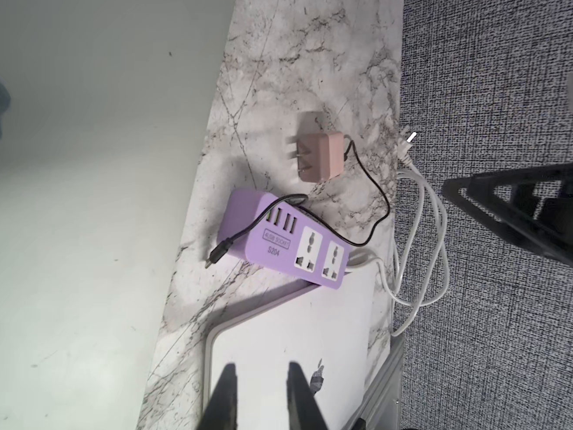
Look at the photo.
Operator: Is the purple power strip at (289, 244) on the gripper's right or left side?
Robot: Right
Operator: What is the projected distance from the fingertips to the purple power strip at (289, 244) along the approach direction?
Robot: 5.2 inches
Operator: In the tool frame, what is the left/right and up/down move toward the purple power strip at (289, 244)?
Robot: Right by 1.0 inches; down by 1.5 inches
